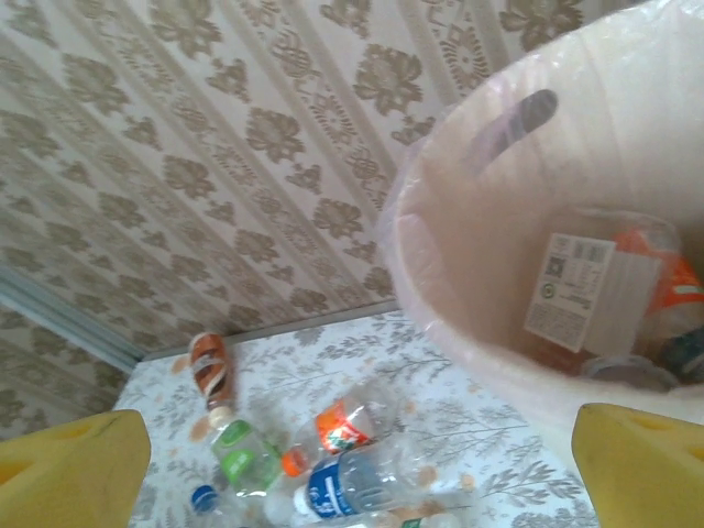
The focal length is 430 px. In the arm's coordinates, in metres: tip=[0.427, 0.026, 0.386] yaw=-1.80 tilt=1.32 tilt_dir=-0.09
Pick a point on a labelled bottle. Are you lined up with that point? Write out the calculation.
Labelled bottle: at (600, 292)
Spot straight below the gripper: below the image
Offset right in the image ~ 0.088 m
Offset up in the image ~ 0.165 m
Image right, in the arm's axes = (cos(yaw), sin(yaw)) = (cos(-1.80), sin(-1.80)) = (-0.227, -0.974)
Image up, in the arm's axes = (-sin(yaw), cos(yaw)) = (0.974, -0.227)
Move = offset right * image right + offset up * image up = 0.088 * (-0.227, -0.974) + 0.165 * (0.974, -0.227) = (0.141, -0.123) m
Goal = tip + move = (0.427, 0.026) + (0.141, -0.123) = (0.568, -0.097) m
Distance to move = sqrt(0.141**2 + (-0.123)**2) = 0.187 m
Lined up (within 0.02 m)? 0.187 >= 0.02, so no
